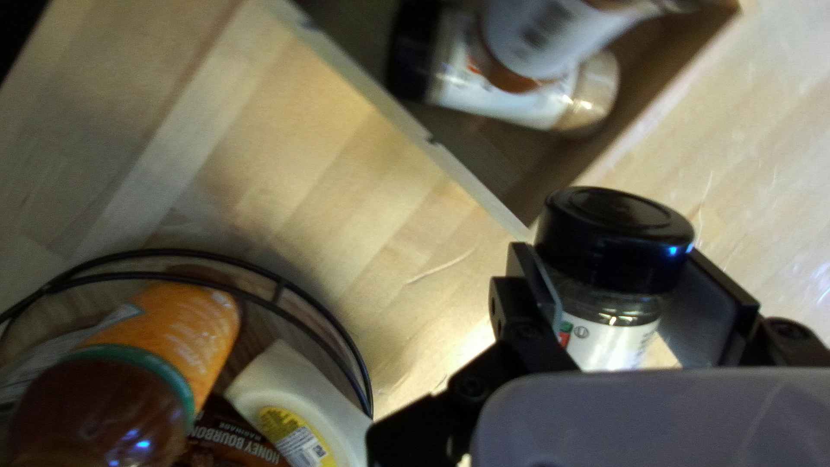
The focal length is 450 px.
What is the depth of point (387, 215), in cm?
28.3
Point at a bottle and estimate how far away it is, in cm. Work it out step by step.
Position in the image: (108, 407)
Endpoints: (67, 355), (194, 416)
Span in the image = √((194 - 67)² + (416 - 355)²) = 141 px
Actual span ≈ 5.0 cm
Depth = focal length · actual span / span in the image = 450 · 5.0 / 141 = 16.0 cm
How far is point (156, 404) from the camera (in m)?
0.164
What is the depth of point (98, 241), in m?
0.271
